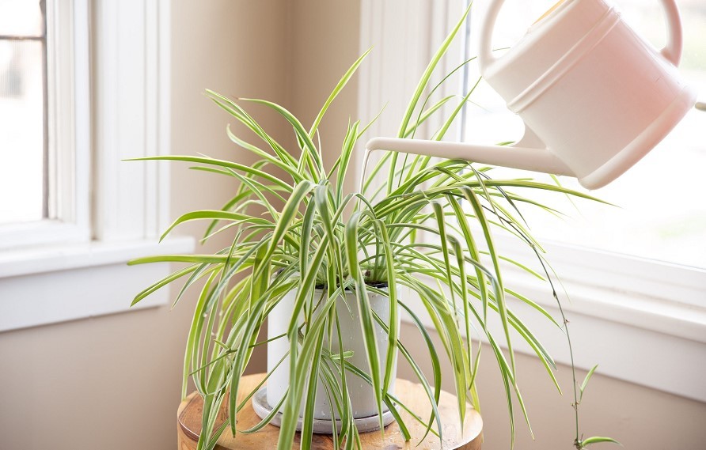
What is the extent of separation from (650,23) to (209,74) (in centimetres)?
81

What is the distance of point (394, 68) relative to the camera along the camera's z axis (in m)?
1.37

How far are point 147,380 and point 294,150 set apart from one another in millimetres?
571

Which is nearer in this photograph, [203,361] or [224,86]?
[203,361]

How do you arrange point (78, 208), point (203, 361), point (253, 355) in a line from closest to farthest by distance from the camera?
point (203, 361)
point (78, 208)
point (253, 355)

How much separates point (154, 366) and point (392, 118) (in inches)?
26.3

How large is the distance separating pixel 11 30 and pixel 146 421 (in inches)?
29.8

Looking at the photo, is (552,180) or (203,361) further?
(552,180)

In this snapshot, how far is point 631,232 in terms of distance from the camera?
4.00 feet

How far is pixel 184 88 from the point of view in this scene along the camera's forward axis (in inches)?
54.5

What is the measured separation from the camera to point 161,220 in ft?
4.47

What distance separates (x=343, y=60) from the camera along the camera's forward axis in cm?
147

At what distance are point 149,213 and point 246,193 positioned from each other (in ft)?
1.24

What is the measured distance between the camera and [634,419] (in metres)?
1.12

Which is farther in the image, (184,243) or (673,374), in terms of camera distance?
(184,243)

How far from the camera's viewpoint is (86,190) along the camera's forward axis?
1.29 meters

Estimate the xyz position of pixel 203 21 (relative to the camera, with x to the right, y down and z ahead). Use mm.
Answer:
(-290, -396, 1396)

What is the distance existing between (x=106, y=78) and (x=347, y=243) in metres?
0.78

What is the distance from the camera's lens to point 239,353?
740 millimetres

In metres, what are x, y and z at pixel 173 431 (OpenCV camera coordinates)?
(-0.36, 0.42, 1.45)

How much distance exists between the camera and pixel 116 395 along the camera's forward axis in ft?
4.42

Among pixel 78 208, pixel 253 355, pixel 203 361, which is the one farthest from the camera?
pixel 253 355

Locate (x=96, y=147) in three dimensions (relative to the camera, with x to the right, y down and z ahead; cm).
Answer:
(-46, -14, 129)
